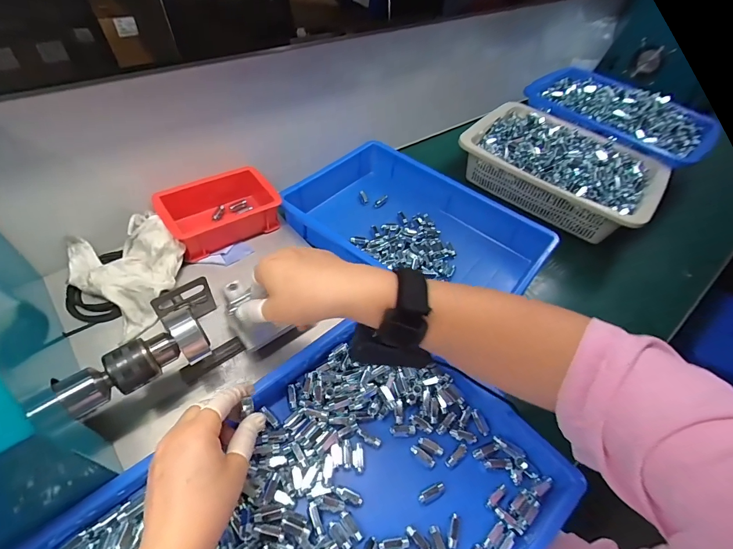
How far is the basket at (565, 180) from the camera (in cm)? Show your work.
Edge pixels: (462, 133), (653, 215)
Actual size ≈ 39.3 cm
Size in the image = √((653 - 462)² + (215 - 133)²) = 208 px
Focal length ≈ 370 px
Depth = focal length · actual size / size in the image = 370 · 39.3 / 208 = 69.9 cm
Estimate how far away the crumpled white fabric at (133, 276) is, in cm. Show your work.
Edge pixels: (132, 215), (132, 338)
Actual size ≈ 15.2 cm
Size in the image = 338 - 215 = 123 px
Depth = focal length · actual size / size in the image = 370 · 15.2 / 123 = 45.7 cm
